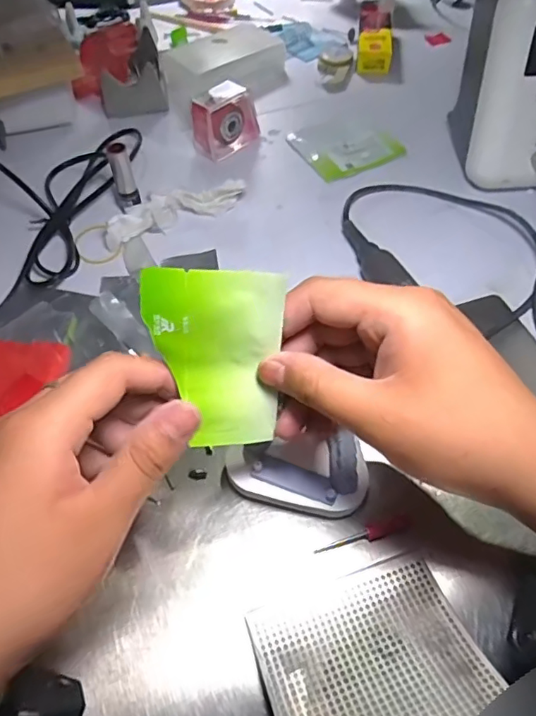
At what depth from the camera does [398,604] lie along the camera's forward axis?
277mm

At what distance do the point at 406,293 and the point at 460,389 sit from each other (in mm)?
48

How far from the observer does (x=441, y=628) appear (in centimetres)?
26.4

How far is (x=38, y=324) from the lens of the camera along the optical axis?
39.1 centimetres

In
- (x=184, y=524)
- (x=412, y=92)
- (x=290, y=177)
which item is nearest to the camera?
(x=184, y=524)

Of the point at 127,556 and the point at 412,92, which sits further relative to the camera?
the point at 412,92

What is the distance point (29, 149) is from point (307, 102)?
11.24 inches

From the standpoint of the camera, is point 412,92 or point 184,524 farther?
point 412,92

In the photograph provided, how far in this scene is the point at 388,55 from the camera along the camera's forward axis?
0.584 meters

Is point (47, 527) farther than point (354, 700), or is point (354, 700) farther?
point (354, 700)

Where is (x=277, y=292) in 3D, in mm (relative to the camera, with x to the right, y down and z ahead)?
(4, -30, 251)

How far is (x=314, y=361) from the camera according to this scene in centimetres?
25.3

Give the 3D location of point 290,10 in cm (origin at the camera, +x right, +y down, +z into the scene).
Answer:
(2.9, -43.5, 68.3)

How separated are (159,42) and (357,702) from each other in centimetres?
68.6

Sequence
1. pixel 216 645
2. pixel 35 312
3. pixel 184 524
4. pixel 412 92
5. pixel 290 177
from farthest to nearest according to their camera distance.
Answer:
pixel 412 92 > pixel 290 177 > pixel 35 312 > pixel 184 524 > pixel 216 645

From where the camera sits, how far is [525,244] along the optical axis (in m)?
0.422

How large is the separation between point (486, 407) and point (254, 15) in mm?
647

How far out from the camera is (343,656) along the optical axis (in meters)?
0.262

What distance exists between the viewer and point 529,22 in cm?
38.3

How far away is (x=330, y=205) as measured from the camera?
0.474m

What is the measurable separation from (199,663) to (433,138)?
47.8 centimetres

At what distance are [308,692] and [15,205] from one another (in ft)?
1.464

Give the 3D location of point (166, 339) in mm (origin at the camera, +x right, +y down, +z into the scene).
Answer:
(-48, -8, 255)
